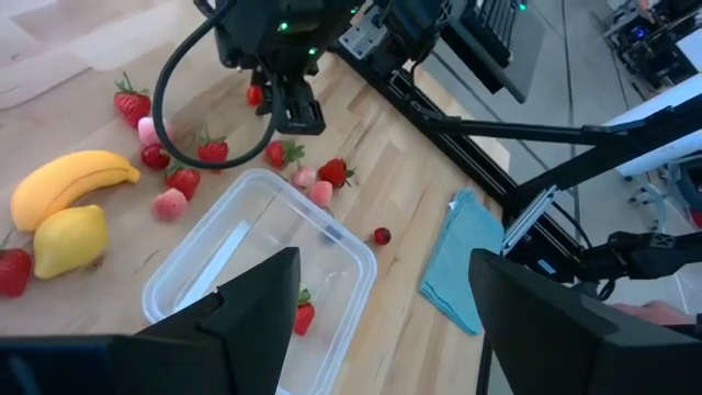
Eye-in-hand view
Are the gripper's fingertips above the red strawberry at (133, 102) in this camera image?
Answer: no
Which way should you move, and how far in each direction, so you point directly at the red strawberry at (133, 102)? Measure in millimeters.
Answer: 229 mm left; 28 mm up
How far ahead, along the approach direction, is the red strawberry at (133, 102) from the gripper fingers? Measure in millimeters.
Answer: 262 mm
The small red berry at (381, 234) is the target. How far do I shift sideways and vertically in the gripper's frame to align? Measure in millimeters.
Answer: 24 mm right; 147 mm down
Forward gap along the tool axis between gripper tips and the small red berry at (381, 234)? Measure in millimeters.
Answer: 331 mm
